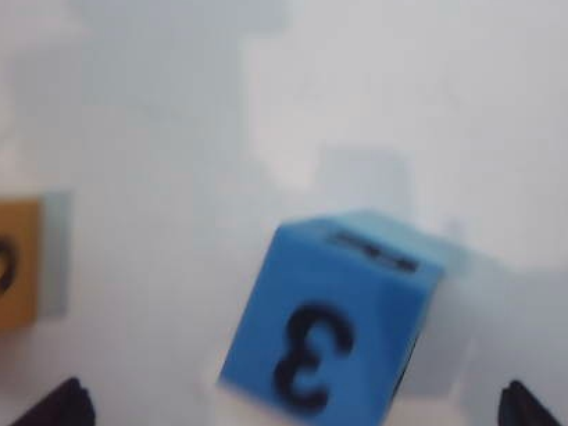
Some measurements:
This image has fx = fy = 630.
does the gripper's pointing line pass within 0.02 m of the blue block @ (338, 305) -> No
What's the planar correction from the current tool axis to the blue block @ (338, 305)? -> Right by 0.002 m; down by 0.054 m
